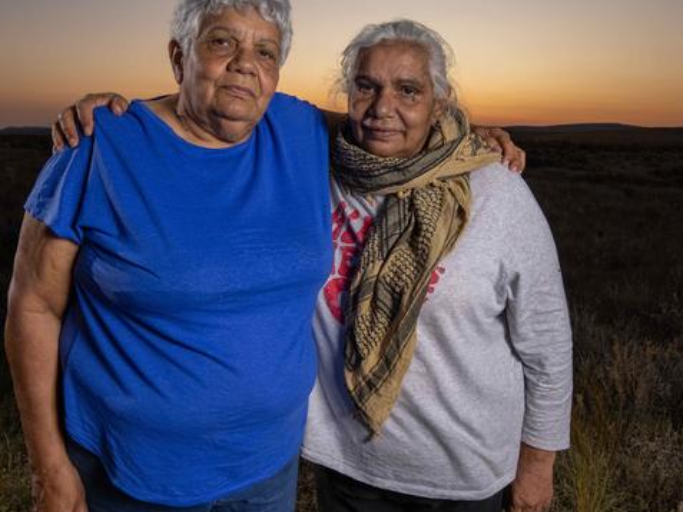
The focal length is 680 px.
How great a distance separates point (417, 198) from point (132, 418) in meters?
0.95

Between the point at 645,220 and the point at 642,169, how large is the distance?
80.2 feet

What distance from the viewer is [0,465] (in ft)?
12.5

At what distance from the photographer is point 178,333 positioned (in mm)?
1610

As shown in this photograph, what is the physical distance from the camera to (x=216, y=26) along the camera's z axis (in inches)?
69.6

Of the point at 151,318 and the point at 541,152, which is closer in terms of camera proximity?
the point at 151,318

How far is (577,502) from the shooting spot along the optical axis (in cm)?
353

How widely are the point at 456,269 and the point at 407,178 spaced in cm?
29

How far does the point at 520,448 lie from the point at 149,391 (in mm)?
1235

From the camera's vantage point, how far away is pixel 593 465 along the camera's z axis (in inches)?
140

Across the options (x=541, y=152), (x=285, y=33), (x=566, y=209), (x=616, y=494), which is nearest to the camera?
(x=285, y=33)

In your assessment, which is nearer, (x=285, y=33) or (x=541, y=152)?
(x=285, y=33)

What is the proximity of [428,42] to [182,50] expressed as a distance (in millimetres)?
714

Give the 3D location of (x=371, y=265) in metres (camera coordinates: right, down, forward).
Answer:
(0.08, 0.03, 1.94)

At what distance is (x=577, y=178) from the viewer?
95.9ft

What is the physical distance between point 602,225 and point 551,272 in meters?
13.5

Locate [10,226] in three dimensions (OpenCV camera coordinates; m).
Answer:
(-5.46, -0.49, 11.00)

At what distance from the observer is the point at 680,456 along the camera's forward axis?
3860mm

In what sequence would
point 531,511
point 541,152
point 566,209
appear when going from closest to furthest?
point 531,511, point 566,209, point 541,152

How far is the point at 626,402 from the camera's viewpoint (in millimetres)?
4785

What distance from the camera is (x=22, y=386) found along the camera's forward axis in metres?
1.73

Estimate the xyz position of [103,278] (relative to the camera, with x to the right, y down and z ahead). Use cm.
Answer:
(-56, 5, 158)

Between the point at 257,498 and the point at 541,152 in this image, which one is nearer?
the point at 257,498
